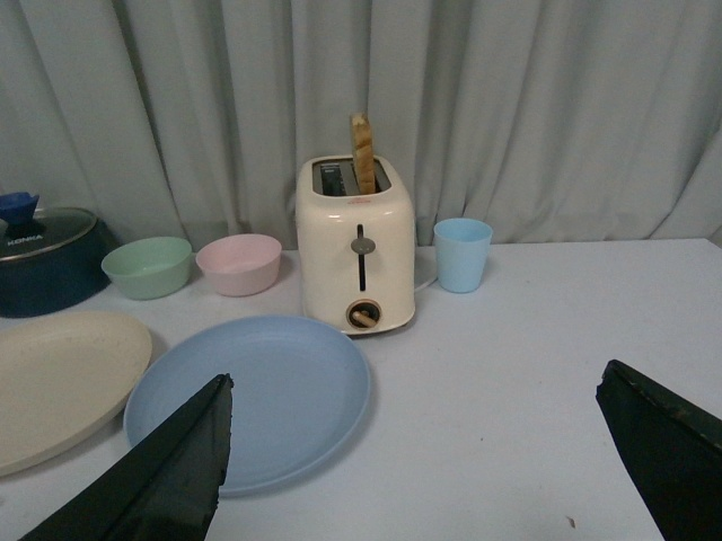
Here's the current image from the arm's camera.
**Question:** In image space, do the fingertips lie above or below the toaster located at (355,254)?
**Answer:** In the camera image, the fingertips are below the toaster located at (355,254).

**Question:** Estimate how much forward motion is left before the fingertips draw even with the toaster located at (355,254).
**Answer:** 34 cm along the approach axis.

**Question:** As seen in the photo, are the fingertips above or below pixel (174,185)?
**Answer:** The fingertips appear below pixel (174,185) in the photo.

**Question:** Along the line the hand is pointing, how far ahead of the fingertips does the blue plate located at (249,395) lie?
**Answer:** Estimated 26 cm.

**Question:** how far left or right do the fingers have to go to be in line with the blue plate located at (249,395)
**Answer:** For the blue plate located at (249,395): 12 cm to the left.

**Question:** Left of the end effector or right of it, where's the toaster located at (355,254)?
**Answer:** Left, judging by the image.

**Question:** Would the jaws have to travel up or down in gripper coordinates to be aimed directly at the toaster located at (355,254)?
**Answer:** For pointing at the toaster located at (355,254), the required vertical shift in the gripper's frame is down.

